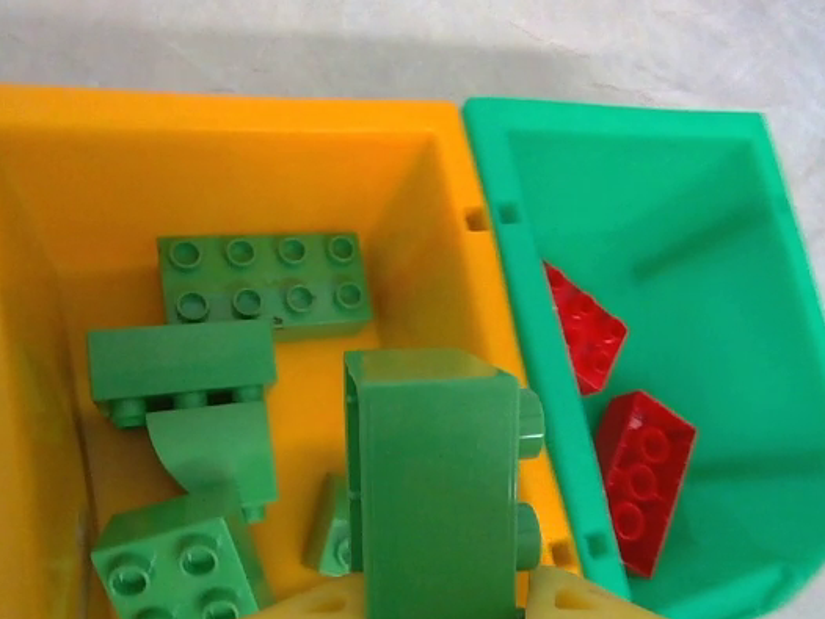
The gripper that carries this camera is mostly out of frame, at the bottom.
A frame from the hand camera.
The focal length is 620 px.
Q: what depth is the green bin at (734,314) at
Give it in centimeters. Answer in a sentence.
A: That's 23.1 cm.
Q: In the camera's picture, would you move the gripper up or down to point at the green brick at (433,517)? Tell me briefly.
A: Direction: up.
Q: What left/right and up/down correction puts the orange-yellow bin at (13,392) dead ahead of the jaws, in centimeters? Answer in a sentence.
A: Slide 8.1 cm to the left and 2.0 cm up.
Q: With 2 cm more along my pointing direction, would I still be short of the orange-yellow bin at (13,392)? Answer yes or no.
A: Yes.
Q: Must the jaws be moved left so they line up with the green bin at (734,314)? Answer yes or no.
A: No.
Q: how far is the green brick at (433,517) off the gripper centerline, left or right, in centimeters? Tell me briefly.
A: 0.2 cm to the left, roughly.
